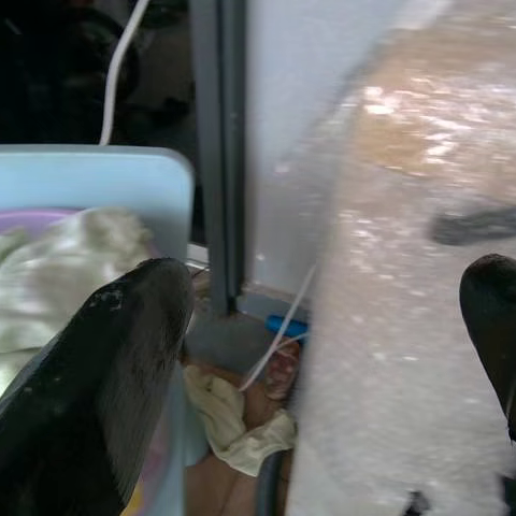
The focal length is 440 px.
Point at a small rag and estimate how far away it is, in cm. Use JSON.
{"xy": [218, 402], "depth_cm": 88.8}
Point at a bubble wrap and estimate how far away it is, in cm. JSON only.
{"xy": [498, 106], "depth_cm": 20.8}
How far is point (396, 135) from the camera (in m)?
0.224
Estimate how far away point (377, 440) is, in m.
0.319
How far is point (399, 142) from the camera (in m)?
0.225
